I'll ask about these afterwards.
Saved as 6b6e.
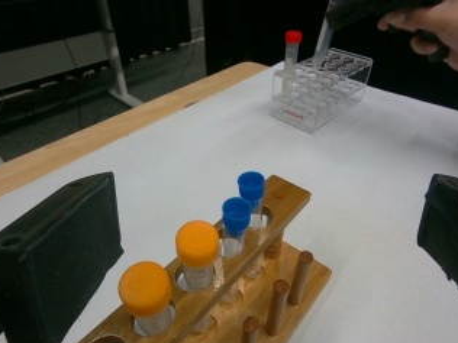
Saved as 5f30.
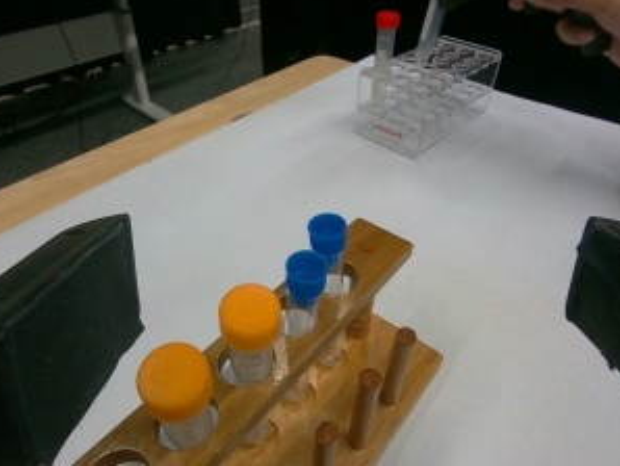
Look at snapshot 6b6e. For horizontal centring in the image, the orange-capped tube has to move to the right.
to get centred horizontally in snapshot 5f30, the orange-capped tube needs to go right.
